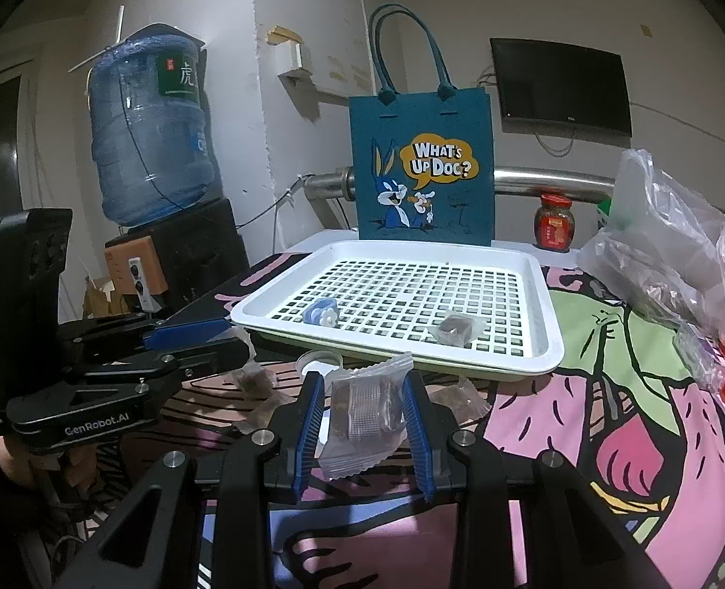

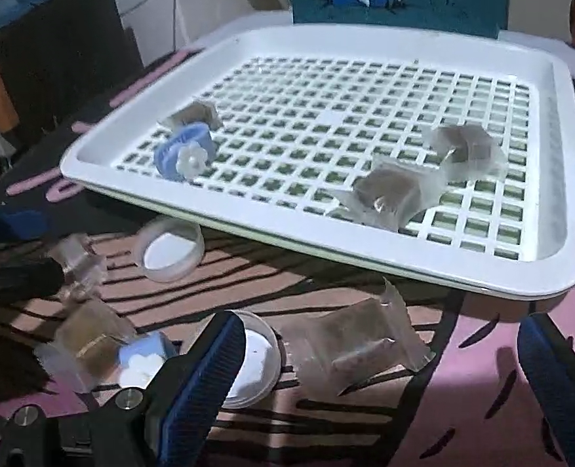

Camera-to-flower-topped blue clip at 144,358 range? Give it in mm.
143
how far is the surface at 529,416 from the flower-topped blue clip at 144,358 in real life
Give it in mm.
145
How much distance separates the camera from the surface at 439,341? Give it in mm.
151
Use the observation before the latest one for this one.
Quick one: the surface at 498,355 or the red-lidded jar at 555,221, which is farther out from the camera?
red-lidded jar at 555,221
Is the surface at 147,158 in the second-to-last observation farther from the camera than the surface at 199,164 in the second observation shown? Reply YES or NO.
YES.
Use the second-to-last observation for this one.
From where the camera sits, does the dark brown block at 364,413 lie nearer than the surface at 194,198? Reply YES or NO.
YES.
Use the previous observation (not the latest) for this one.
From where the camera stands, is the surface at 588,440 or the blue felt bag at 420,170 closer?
surface at 588,440
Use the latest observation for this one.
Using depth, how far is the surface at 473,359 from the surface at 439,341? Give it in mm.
16
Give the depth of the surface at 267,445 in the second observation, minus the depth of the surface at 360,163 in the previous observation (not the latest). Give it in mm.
-400
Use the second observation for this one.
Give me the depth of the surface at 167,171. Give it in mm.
231
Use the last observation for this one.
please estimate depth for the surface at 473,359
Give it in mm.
141
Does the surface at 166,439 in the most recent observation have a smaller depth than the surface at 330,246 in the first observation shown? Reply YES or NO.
YES.
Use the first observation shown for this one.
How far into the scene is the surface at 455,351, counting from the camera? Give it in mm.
209
